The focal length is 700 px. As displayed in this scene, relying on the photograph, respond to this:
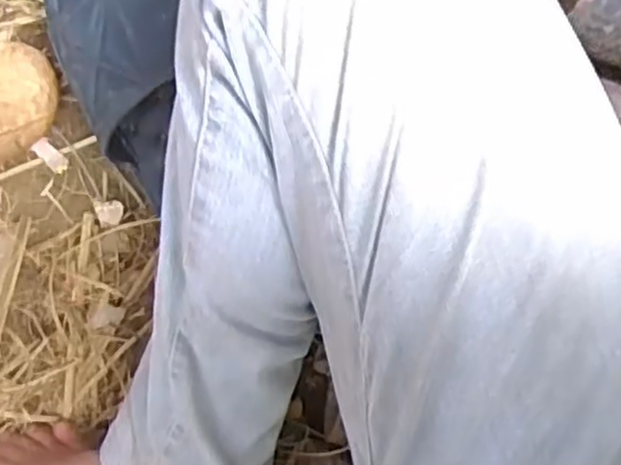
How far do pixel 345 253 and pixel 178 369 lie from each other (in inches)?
5.44

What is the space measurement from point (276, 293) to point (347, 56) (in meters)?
0.132

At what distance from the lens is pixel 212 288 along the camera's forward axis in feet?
1.211

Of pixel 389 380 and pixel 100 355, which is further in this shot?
pixel 100 355

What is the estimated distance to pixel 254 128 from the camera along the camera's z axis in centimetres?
32.4

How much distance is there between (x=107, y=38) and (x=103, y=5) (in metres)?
0.019

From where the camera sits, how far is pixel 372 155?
306mm

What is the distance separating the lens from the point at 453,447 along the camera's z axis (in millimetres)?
325

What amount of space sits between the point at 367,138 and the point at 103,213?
0.875ft

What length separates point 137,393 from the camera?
450 mm

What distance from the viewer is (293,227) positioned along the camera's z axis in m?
0.346

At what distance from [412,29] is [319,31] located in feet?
0.119

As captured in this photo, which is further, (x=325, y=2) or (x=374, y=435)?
(x=374, y=435)

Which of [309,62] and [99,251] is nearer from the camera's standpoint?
[309,62]

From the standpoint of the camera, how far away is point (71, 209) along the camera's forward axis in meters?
0.505

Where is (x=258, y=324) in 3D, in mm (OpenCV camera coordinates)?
(-29, 51, 384)

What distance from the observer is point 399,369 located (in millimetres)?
327

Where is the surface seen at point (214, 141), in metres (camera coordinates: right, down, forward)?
(-0.046, -0.042, 0.332)

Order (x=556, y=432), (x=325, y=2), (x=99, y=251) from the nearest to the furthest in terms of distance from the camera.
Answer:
(x=325, y=2)
(x=556, y=432)
(x=99, y=251)

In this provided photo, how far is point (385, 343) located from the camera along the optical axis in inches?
12.88

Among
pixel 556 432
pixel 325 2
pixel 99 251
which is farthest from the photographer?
pixel 99 251

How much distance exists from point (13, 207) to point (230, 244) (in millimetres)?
232

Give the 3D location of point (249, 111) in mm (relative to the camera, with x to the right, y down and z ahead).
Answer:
(-29, -54, 320)
